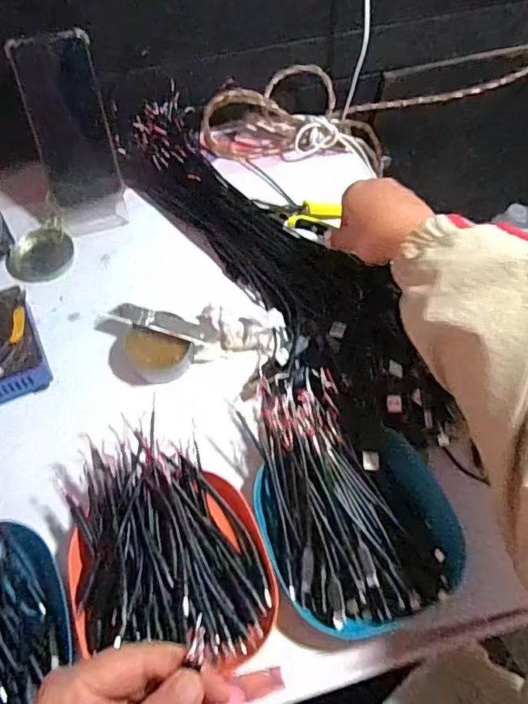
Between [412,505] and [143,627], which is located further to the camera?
[412,505]

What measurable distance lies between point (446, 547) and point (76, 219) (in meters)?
0.47

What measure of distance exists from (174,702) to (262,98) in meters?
0.58

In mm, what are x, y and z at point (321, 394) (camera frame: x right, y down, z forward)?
(46, 34, 451)

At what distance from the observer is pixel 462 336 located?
1.130 feet

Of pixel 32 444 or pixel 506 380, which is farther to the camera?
pixel 32 444

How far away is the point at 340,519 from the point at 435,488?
0.267 ft

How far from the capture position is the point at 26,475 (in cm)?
44.1

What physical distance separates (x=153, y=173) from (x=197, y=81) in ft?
0.43

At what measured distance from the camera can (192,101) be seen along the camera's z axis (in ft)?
2.05

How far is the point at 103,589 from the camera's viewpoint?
0.37 metres

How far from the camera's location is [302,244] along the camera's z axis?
0.53 meters

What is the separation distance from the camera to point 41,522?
42.4 centimetres

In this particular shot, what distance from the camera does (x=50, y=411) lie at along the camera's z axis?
0.47 meters

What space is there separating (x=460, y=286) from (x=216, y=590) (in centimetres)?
26.0

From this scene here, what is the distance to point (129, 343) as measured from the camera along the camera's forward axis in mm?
483

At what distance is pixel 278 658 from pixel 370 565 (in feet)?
0.30

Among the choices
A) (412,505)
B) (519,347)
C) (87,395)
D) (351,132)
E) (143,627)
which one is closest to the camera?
(519,347)

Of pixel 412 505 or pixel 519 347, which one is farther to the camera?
pixel 412 505

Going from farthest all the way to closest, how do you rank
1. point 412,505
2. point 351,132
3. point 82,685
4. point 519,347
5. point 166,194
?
point 351,132 > point 166,194 > point 412,505 > point 519,347 > point 82,685

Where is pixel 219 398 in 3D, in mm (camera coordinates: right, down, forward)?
(-41, 42, 490)

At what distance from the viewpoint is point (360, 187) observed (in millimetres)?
459

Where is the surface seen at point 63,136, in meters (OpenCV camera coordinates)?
(-0.210, -0.226, 0.537)
